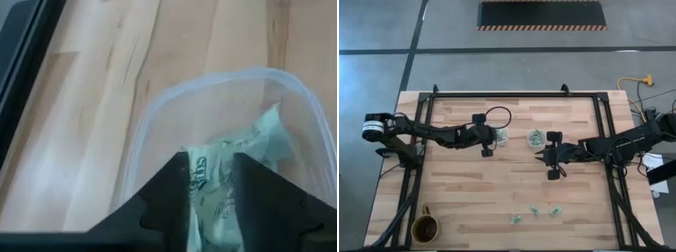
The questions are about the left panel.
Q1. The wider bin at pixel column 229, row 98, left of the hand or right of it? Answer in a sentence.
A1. In the photo, the wider bin at pixel column 229, row 98 is found to the right of the gripper.

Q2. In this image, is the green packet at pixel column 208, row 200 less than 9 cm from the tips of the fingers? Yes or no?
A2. yes

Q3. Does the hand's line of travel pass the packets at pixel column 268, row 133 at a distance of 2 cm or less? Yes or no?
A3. no

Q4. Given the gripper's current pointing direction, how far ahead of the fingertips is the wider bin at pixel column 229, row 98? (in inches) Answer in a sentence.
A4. The wider bin at pixel column 229, row 98 lies ahead of the gripper tips, along the gripper axis, by 3.9 in.

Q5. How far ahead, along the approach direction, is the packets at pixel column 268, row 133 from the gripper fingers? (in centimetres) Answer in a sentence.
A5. Along the gripper's pointing direction, the packets at pixel column 268, row 133 lies ahead of the fingertips by 4.7 cm.

